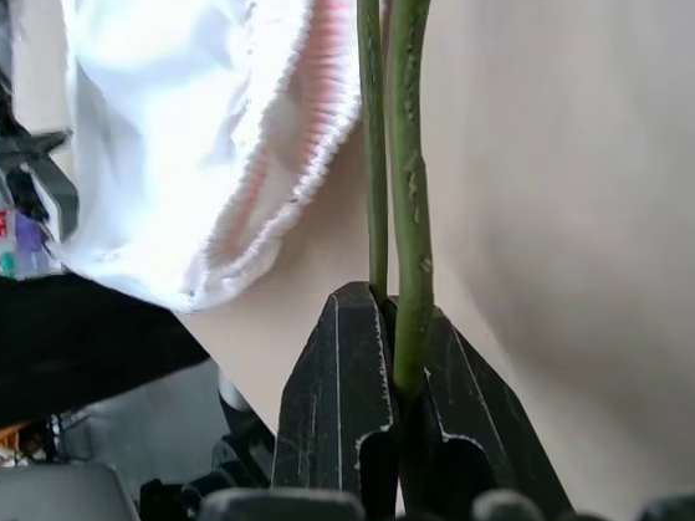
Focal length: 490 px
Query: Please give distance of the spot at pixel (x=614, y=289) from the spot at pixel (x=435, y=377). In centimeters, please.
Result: 5.1 cm
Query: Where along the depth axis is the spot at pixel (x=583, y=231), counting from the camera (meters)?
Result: 0.097 m
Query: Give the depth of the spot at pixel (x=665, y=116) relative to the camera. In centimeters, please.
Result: 8.5 cm
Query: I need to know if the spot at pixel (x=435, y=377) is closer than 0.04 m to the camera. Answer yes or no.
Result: no
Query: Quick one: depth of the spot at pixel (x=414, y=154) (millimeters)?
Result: 58 mm
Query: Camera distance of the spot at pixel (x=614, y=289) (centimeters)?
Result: 9.4 cm
